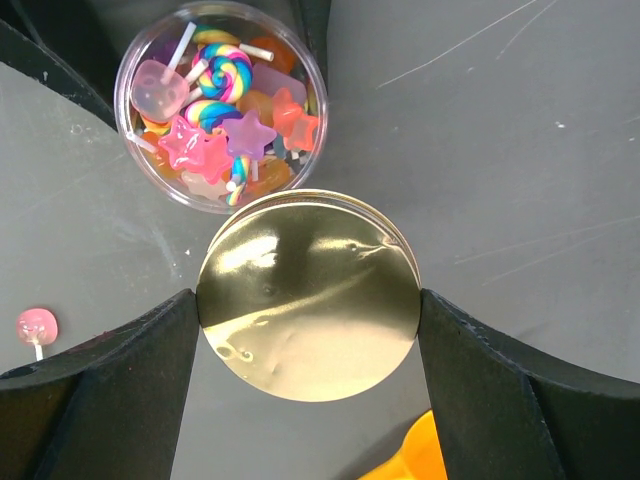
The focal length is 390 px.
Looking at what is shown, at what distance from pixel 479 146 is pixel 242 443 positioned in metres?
0.255

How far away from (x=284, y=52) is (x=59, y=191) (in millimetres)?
142

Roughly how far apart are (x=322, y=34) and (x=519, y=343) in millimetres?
138

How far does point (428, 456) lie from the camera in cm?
27.1

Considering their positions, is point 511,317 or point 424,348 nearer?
point 424,348

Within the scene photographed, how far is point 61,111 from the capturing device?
19.7 cm

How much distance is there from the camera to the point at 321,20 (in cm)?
15.7

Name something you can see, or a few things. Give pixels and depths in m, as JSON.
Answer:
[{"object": "round gold lid", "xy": [308, 295], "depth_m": 0.136}, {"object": "jar", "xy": [220, 105], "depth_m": 0.159}]

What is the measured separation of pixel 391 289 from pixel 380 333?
0.057 feet

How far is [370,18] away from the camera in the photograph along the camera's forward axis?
20.6 centimetres

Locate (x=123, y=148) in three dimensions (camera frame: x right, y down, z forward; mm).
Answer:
(-105, -51, 207)

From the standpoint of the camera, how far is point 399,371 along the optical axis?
0.279 metres

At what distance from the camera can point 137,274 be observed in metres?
0.229

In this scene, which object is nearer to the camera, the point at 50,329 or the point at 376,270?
the point at 376,270

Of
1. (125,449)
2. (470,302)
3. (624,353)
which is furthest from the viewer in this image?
(624,353)

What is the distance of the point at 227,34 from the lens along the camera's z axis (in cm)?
16.5

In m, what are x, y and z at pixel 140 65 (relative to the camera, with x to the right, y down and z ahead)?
(-0.069, -0.069, 0.150)

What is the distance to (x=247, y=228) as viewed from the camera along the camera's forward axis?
131 millimetres
